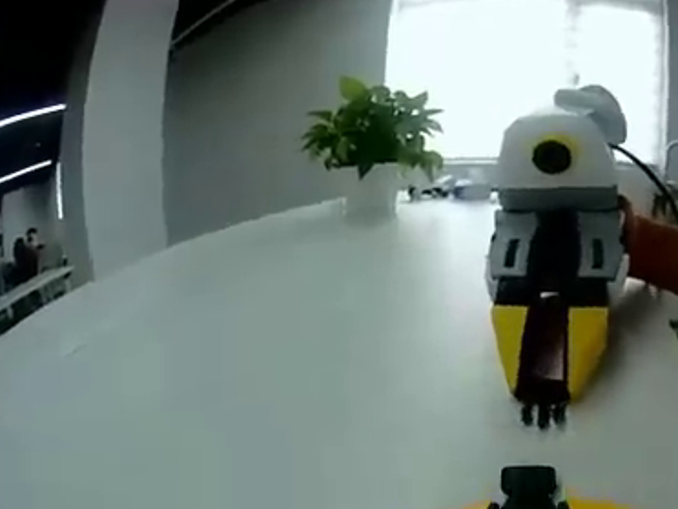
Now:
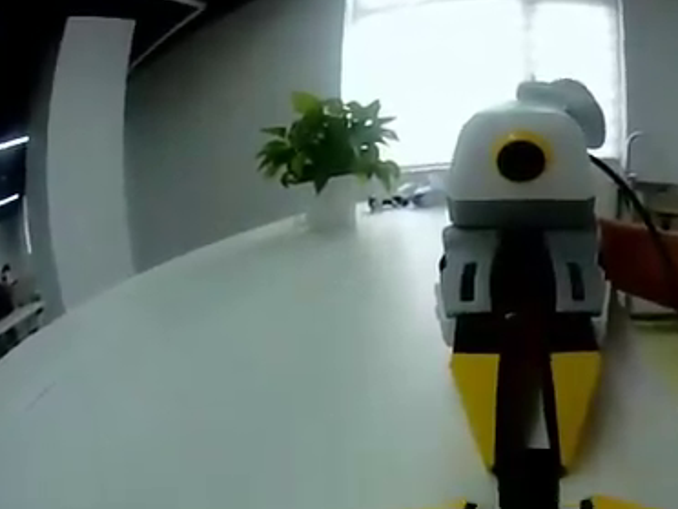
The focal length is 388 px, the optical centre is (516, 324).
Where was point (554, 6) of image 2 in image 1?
[600, 9]
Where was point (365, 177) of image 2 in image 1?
[409, 166]
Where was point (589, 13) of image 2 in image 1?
[635, 18]
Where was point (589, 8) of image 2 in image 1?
[635, 13]
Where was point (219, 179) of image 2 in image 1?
[259, 159]
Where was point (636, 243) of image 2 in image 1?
[668, 241]
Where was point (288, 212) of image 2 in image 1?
[329, 195]
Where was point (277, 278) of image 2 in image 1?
[317, 256]
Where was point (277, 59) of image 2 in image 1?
[322, 45]
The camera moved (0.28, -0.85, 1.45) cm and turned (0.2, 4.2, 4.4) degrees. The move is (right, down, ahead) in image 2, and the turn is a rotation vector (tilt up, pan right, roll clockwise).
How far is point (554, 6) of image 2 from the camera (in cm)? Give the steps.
Same point in image 1: (600, 9)
Lens distortion: too large to triangulate
Depth ≈ 179.2 cm
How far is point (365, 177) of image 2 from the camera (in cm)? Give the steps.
Same point in image 1: (409, 166)
Lens distortion: too large to triangulate
Depth ≈ 84.4 cm
